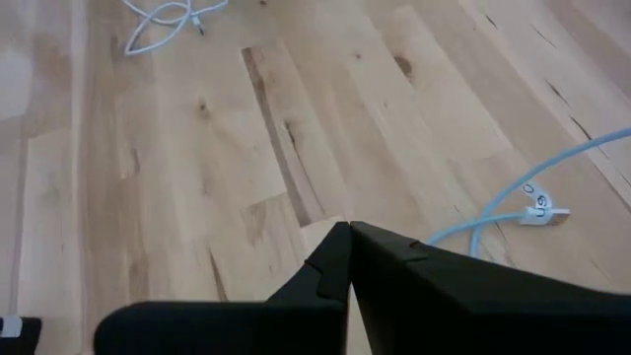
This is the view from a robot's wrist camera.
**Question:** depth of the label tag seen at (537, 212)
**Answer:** approximately 217 mm

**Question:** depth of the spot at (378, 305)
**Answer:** approximately 76 mm

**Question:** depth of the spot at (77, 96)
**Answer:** approximately 322 mm

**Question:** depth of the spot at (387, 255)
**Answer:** approximately 74 mm

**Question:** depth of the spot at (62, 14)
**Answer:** approximately 381 mm

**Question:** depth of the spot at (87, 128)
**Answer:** approximately 302 mm

